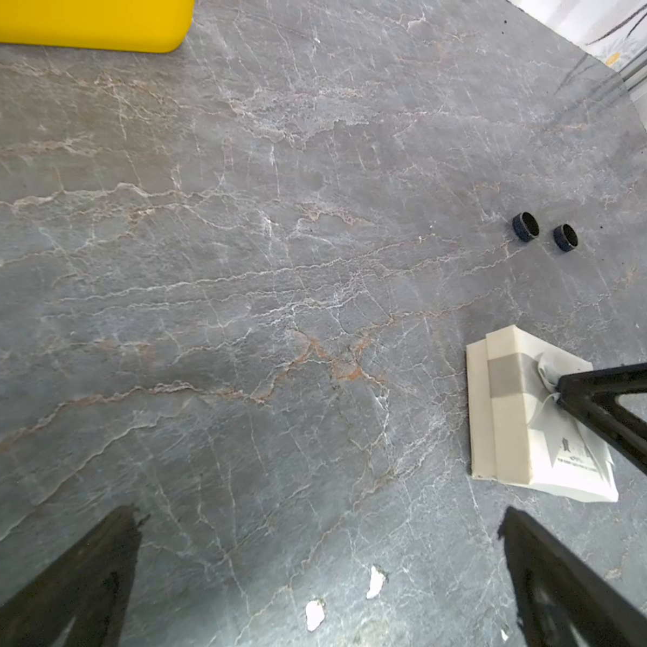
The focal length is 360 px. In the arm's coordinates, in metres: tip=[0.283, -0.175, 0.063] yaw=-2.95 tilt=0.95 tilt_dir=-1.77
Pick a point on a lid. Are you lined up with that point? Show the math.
Lid: at (515, 425)
Spot straight below the gripper: (253, 508)
Offset right in the picture ≈ 0.120 m
Offset up in the picture ≈ 0.032 m
Picture right, in the arm's axes = (cos(yaw), sin(yaw)) = (cos(-2.95), sin(-2.95)) = (-0.982, -0.190)
Picture up, in the arm's axes = (-sin(yaw), cos(yaw)) = (0.190, -0.982)
Move = offset right × picture right + offset up × picture up = 0.120 × (-0.982, -0.190) + 0.032 × (0.190, -0.982) = (-0.112, -0.054) m
Goal = tip + move = (0.283, -0.175) + (-0.112, -0.054) = (0.171, -0.229) m
Distance to move = √((-0.112)² + (-0.054)²) = 0.124 m
Lined up (within 0.02 m)? 0.124 ≥ 0.02, so no
